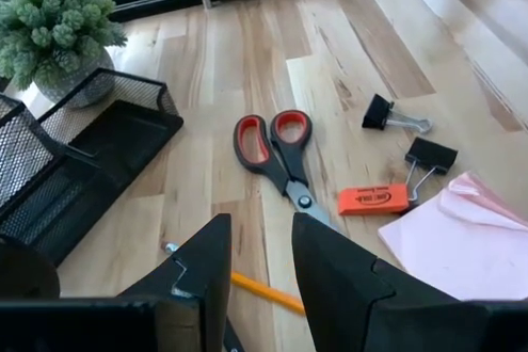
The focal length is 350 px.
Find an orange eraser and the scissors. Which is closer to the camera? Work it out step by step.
Orange eraser: pixel (378, 200), depth ≈ 25.3 cm
Scissors: pixel (285, 173), depth ≈ 28.9 cm
Depths: 25.3 < 28.9
Closer to the camera: orange eraser
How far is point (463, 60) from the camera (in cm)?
34.7
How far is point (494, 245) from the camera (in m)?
0.21
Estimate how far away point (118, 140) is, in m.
0.36
